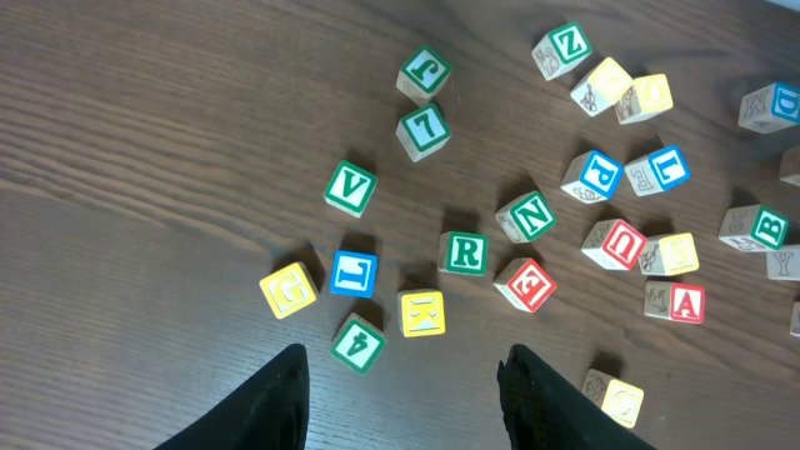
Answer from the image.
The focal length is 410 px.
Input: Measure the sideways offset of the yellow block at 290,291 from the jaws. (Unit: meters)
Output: 0.077 m left
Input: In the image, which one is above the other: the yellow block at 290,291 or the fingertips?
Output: the yellow block at 290,291
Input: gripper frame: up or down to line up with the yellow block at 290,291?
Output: down
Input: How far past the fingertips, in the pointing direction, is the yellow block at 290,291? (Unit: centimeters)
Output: 16.1 cm
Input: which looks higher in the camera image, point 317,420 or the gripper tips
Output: the gripper tips
